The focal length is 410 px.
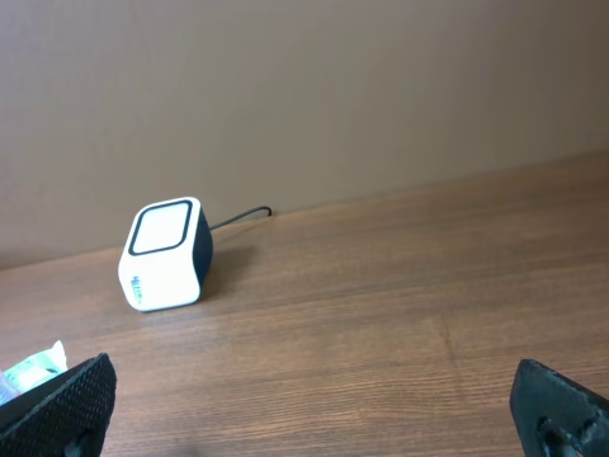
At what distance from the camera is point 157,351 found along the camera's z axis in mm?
411

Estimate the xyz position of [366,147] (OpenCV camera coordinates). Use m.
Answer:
(0.088, -0.115, 0.585)

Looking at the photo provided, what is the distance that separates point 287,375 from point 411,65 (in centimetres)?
41.2

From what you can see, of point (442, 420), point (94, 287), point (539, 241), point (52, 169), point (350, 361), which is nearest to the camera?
point (442, 420)

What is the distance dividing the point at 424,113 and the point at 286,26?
0.215 metres

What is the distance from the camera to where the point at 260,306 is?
1.437ft

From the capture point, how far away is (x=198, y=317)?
17.54 inches

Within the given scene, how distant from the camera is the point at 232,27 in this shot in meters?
0.520

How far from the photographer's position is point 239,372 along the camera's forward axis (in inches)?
14.15

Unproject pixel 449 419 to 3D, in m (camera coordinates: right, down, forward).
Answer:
(0.098, 0.128, 0.273)

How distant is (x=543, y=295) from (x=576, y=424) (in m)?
0.325

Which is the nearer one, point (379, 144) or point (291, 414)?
point (291, 414)

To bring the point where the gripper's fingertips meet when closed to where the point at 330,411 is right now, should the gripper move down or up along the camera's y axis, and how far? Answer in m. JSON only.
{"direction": "down", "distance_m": 0.100}

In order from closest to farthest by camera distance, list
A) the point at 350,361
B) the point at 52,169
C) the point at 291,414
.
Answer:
the point at 291,414
the point at 350,361
the point at 52,169

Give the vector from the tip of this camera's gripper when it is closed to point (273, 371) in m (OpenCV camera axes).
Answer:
(-0.028, 0.087, 0.257)

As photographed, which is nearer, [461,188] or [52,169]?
[461,188]

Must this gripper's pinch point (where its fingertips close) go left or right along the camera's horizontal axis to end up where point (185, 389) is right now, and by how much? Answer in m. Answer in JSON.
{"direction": "left", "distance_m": 0.104}

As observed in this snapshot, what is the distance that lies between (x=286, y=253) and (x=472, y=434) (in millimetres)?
312

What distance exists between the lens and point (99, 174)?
623mm

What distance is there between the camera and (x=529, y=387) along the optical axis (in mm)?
86

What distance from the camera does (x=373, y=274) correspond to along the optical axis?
1.441 ft

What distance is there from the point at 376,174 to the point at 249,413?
15.35 inches

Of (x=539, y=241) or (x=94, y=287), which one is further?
(x=94, y=287)

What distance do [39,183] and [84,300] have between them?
22.1cm

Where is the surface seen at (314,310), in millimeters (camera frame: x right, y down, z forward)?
(10, 81, 410)

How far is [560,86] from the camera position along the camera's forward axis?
53.2 centimetres

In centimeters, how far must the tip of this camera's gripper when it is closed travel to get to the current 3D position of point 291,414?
23.7
